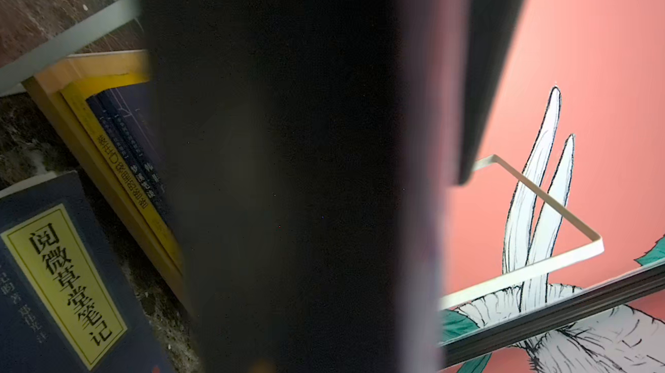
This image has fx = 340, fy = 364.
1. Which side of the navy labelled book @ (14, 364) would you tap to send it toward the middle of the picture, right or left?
Left
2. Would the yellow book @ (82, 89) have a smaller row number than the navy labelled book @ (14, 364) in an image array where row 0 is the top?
Yes
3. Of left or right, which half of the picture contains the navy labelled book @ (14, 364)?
Left
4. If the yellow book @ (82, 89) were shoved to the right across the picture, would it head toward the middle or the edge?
The middle
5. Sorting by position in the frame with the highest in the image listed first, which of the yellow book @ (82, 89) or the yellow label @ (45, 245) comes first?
The yellow book
